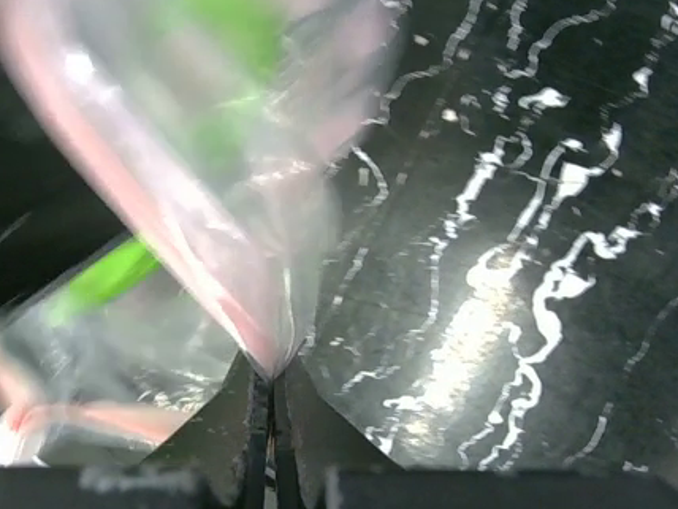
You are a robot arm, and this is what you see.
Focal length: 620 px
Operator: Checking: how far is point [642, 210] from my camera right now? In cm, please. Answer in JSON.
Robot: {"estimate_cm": 36.5}
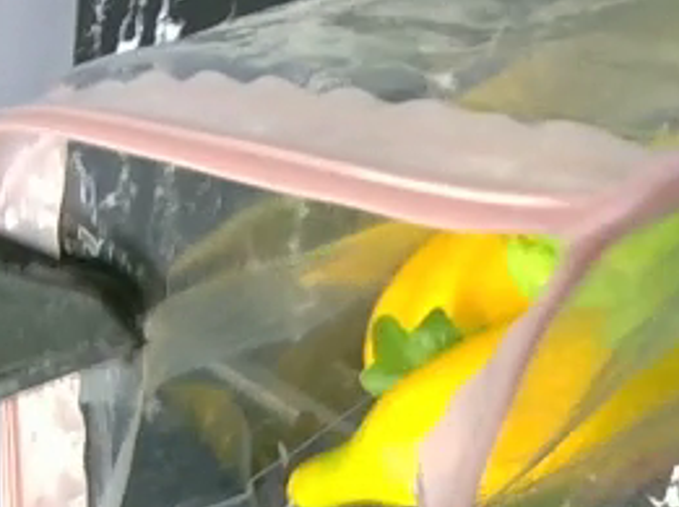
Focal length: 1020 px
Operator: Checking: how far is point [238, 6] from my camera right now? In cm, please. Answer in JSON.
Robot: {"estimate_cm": 62.1}
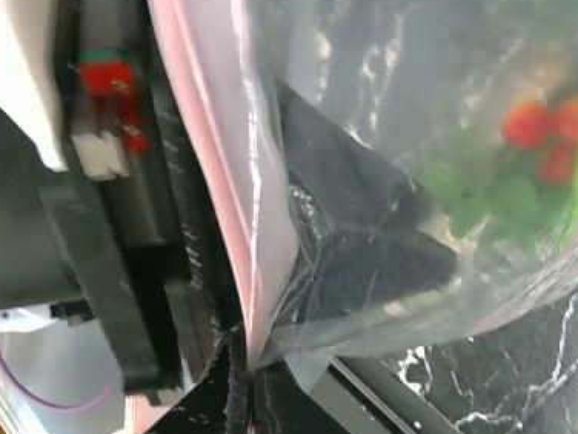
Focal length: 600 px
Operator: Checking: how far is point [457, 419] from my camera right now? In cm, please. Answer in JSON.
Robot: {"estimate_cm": 42.5}
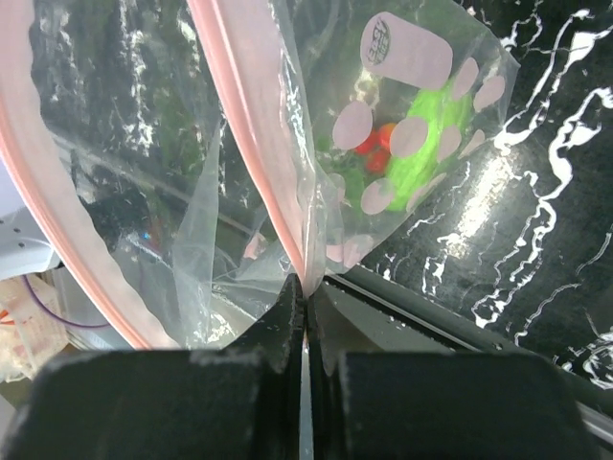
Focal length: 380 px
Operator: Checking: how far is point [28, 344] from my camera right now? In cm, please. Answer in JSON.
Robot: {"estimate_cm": 80.3}
